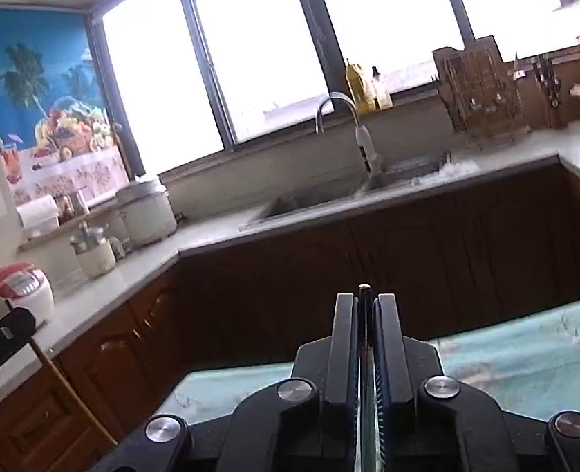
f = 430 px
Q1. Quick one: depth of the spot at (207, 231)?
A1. Its depth is about 1781mm.

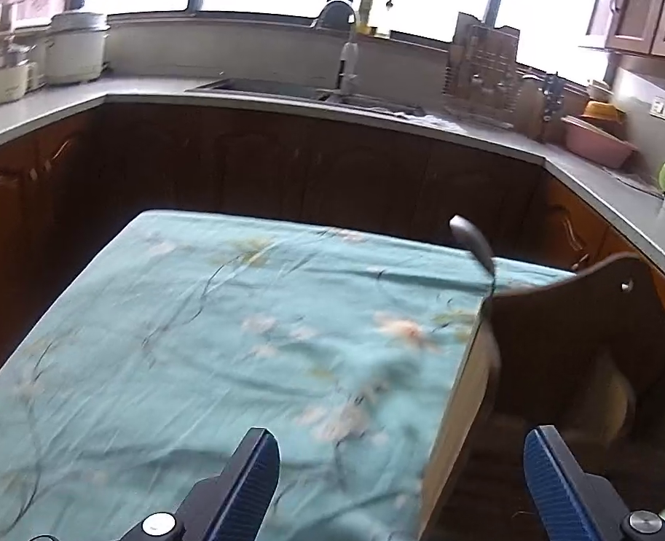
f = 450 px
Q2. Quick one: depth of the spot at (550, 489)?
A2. Its depth is about 82mm.

